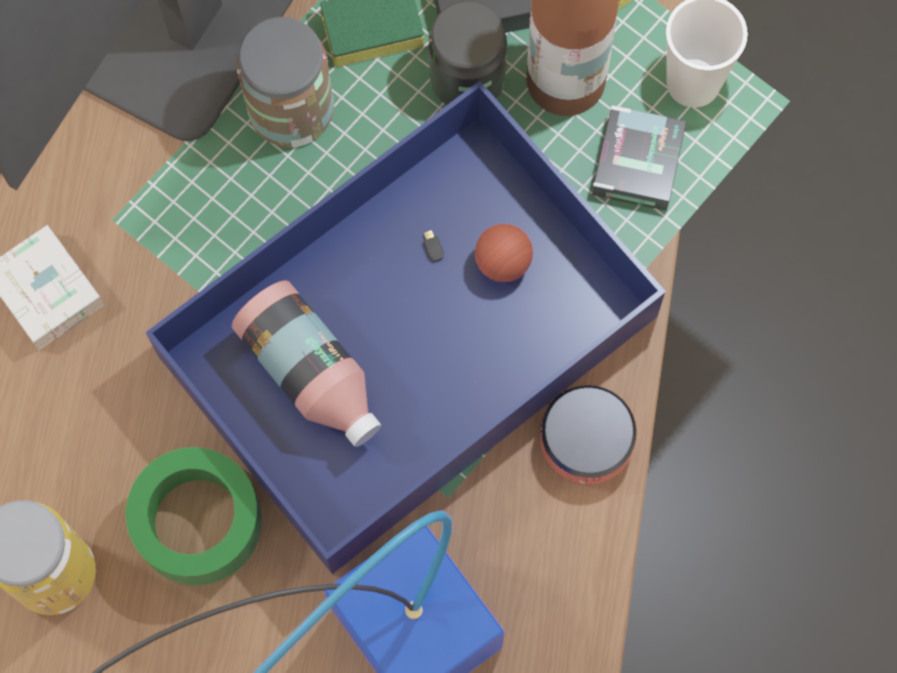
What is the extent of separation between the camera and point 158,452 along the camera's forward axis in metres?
1.853

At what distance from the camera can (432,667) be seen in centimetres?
169.6

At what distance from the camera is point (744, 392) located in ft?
8.512

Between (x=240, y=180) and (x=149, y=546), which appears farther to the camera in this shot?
(x=240, y=180)

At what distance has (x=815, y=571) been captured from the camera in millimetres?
2529

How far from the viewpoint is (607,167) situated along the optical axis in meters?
1.899

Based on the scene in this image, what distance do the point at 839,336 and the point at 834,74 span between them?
36.2 centimetres

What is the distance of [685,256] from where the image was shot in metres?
2.647

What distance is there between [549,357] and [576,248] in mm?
108

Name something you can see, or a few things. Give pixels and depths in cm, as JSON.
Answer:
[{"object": "bottle", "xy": [306, 361], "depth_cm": 180.5}]

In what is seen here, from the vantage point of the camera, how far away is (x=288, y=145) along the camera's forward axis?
6.317 feet

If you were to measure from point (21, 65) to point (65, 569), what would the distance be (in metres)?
0.416

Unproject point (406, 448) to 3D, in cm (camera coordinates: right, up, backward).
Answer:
(-3.7, -10.1, -184.9)

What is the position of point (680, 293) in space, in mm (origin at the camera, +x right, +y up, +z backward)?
(298, 56, -2633)

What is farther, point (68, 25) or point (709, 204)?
point (709, 204)

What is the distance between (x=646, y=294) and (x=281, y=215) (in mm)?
348

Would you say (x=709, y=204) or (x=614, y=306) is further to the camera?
(x=709, y=204)

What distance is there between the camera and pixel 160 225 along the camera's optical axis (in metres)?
1.915
